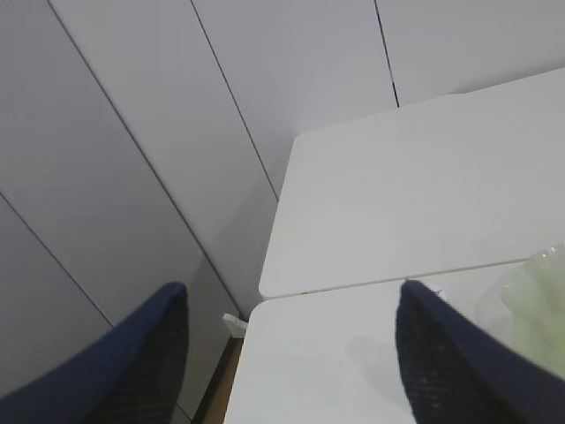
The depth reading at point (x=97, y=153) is 112.6 centimeters.
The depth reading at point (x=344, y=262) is 69.8 centimeters.
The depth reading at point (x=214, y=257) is 149.4 centimeters.
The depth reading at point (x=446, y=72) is 103.2 centimeters.
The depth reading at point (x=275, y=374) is 56.9 centimeters.
